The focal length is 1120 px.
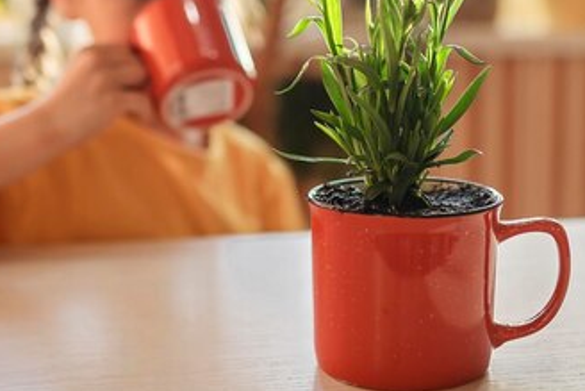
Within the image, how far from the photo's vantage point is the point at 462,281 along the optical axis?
1.91ft

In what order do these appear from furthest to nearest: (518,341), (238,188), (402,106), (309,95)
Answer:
1. (309,95)
2. (238,188)
3. (518,341)
4. (402,106)

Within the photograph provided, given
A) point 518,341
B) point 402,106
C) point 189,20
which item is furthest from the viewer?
point 189,20

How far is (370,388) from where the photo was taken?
1.95ft

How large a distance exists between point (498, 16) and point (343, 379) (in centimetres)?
153

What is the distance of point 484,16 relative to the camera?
1.99 m

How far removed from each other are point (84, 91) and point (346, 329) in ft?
1.37

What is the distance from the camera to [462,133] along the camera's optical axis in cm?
197

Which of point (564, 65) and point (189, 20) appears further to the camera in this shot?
point (564, 65)

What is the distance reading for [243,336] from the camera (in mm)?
691

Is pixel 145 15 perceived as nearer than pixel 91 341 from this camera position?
No

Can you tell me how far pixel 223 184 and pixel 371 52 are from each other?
65cm

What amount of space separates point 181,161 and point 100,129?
251 millimetres

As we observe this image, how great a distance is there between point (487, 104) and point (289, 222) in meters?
0.82

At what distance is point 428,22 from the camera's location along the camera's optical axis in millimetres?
580

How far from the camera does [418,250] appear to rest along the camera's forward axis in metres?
0.57

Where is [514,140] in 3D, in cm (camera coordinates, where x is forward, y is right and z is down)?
(199, 40, -10)

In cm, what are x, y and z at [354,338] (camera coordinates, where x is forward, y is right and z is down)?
(59, 3, 8)

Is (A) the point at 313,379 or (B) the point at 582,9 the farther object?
(B) the point at 582,9

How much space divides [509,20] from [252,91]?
1.32m

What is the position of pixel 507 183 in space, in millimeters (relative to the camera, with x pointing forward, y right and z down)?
(2008, 388, -23)

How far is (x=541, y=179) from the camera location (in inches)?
79.7

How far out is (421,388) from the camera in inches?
23.3
